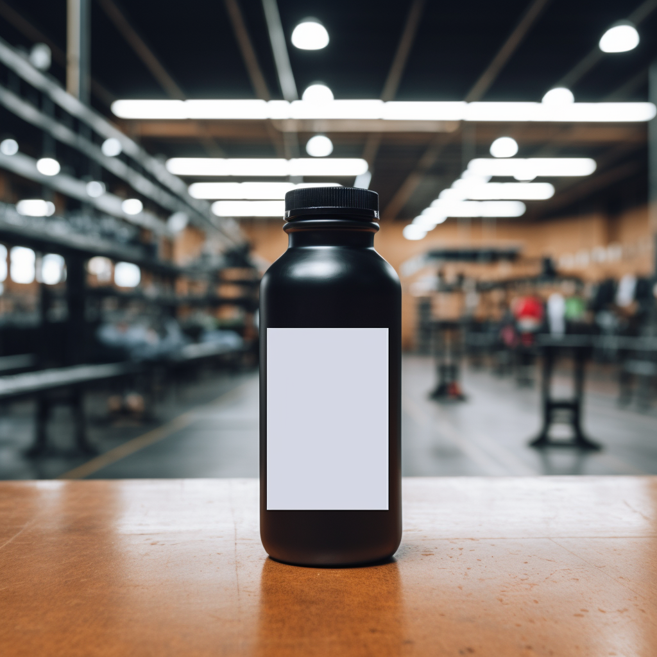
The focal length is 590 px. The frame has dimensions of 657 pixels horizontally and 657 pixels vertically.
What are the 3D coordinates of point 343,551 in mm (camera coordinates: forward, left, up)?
(394, -10, -149)

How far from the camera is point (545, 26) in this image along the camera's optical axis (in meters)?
5.39

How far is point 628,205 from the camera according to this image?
12.7 meters

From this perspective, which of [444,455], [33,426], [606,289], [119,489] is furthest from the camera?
[606,289]

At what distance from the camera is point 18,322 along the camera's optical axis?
8.05 meters

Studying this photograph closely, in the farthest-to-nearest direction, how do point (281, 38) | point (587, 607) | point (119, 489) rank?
point (281, 38), point (119, 489), point (587, 607)

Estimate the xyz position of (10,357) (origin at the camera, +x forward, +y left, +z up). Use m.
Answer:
(7.46, 4.02, -0.36)

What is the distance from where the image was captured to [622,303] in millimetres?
9805

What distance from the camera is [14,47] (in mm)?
5895

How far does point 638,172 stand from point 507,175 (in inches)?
105

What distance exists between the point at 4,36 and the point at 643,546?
707cm

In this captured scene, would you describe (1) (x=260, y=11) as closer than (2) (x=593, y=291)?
Yes

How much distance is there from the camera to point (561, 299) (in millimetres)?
10445

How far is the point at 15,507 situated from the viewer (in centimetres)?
56

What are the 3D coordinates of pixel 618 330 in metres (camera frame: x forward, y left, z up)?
(10.90, -5.35, -0.03)

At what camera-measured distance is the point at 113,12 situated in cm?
523

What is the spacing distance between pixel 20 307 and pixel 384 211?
859cm

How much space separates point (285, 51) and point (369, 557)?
609 centimetres

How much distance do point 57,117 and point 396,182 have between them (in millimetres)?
6652

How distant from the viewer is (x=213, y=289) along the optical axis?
9.97 metres

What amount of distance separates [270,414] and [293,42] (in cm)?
504

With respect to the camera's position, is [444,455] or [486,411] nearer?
[444,455]

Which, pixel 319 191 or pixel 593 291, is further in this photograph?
pixel 593 291
